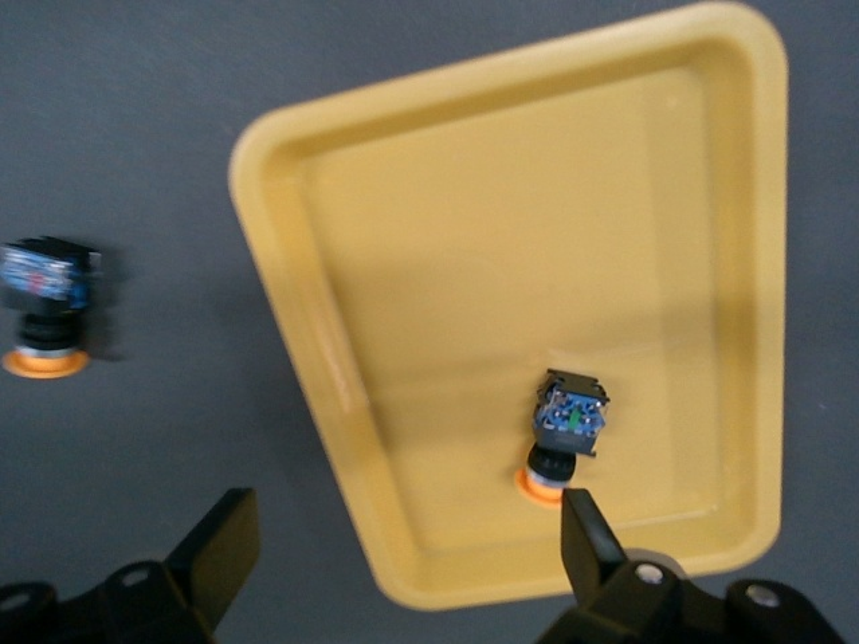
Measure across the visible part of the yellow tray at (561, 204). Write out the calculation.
Physical size ≈ 26.5 cm
Edge pixels: (303, 387), (784, 269)
Size in pixels = √((784 - 303)² + (387 - 269)²) = 495 px
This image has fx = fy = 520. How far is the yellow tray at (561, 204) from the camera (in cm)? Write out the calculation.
Depth = focal length × physical size / size in pixels = 520 × 26.5 / 495 = 27.8 cm
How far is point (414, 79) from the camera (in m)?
0.236
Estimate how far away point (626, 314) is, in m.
0.303
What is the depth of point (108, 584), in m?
0.104
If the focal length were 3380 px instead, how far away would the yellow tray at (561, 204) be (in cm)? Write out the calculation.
Depth = focal length × physical size / size in pixels = 3380 × 26.5 / 495 = 180.9 cm
